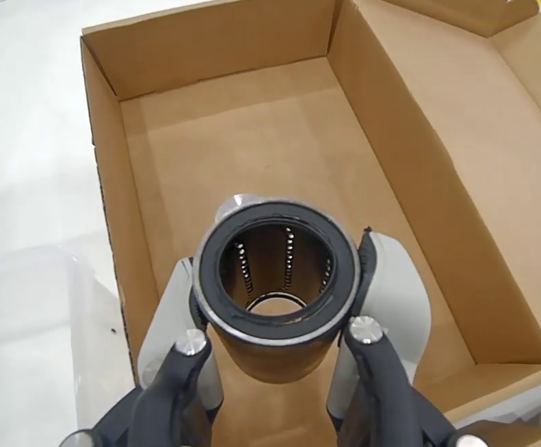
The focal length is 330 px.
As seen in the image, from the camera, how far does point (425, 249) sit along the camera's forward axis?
238 millimetres

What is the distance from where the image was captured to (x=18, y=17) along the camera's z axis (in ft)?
1.201

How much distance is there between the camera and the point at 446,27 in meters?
0.311

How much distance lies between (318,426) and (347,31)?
0.304 m

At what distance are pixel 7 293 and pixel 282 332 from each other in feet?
0.813

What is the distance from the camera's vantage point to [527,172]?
0.763ft

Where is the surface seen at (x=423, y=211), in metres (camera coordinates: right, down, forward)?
(0.110, -0.009, 0.232)

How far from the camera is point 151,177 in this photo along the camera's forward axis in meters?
0.274

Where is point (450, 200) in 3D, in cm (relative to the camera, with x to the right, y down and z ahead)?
(11.5, -1.5, 20.4)

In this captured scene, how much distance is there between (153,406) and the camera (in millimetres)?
69

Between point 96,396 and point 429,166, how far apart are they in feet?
0.893

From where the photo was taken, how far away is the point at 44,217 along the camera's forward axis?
0.875 feet

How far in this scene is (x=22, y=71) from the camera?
1.091ft

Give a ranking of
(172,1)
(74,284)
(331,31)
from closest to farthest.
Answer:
(74,284)
(331,31)
(172,1)

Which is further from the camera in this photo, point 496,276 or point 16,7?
point 16,7

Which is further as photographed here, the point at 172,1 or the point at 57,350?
the point at 172,1

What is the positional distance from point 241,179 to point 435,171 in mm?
146

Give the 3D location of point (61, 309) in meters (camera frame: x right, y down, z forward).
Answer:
(-0.152, 0.062, 0.235)

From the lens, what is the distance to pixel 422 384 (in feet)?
0.668

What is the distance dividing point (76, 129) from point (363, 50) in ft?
0.830

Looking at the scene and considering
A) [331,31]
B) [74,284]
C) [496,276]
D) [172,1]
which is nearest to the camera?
[496,276]

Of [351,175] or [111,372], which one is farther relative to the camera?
[351,175]

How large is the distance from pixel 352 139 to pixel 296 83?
0.078 meters
